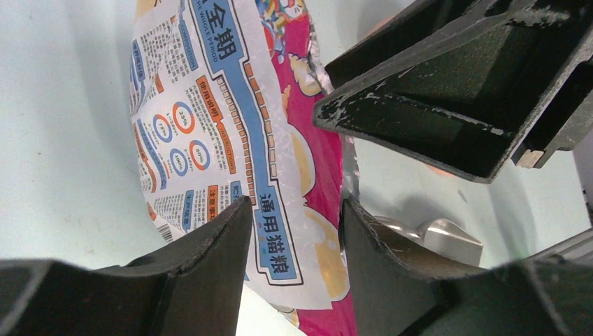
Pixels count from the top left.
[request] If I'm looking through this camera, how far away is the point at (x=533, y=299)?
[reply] 1.3in
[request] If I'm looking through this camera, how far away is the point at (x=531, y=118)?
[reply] 4.0in
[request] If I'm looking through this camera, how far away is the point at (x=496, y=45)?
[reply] 4.0in
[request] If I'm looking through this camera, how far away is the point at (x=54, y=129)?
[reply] 14.0in
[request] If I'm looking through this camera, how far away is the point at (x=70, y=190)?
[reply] 14.1in
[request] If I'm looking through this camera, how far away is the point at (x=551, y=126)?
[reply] 4.4in
